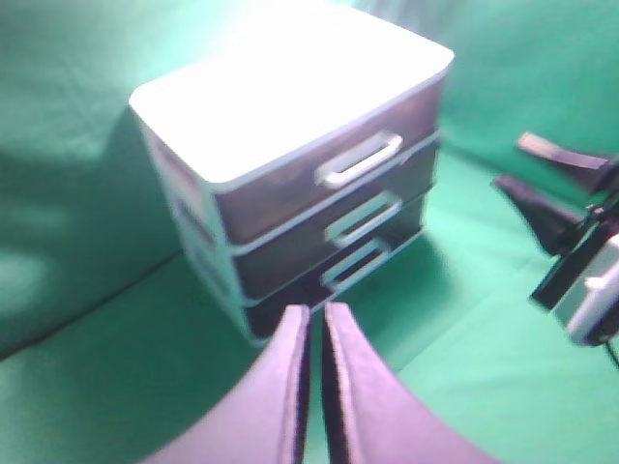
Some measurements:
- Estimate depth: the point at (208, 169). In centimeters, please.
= 48.0
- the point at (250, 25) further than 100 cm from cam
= no
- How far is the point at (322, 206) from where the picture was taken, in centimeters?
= 57.9
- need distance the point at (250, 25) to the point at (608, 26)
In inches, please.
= 18.5
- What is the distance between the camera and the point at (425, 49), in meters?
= 0.633
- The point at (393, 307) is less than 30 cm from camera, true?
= no
